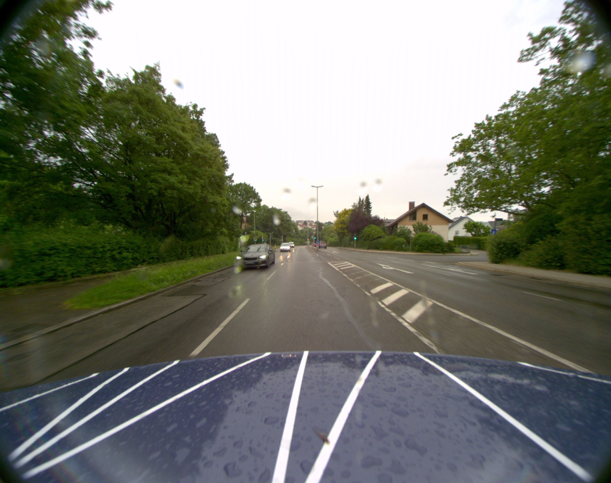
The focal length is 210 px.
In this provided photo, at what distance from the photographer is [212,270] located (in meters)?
11.6

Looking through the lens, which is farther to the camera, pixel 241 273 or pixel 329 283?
pixel 241 273

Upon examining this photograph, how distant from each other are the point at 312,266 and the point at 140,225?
1273 cm

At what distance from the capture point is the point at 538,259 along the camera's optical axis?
11.0 metres

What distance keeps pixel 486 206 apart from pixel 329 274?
17438mm

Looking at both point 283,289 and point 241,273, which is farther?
point 241,273

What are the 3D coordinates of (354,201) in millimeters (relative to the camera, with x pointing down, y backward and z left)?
(-10473, -52569, -11693)

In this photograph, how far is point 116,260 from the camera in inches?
391

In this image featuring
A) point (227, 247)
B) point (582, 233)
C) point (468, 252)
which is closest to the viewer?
point (582, 233)

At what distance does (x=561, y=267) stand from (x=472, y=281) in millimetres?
5971

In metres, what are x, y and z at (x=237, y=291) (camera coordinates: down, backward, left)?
(1.67, -7.57, 2.46)

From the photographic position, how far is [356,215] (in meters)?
47.5

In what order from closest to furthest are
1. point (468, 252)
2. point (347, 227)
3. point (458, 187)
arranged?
point (458, 187) < point (468, 252) < point (347, 227)

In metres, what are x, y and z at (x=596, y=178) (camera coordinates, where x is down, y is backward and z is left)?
(-2.79, -9.20, -12.44)

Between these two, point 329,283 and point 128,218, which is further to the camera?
point 128,218

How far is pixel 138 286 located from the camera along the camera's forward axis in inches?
271

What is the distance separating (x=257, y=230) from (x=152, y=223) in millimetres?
56239

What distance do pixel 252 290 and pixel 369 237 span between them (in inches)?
1344

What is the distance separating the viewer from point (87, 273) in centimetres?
882

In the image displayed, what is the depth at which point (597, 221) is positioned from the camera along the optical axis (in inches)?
335

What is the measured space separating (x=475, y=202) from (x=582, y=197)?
13.3 m

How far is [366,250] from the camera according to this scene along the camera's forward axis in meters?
36.3

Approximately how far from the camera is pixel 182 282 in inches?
340
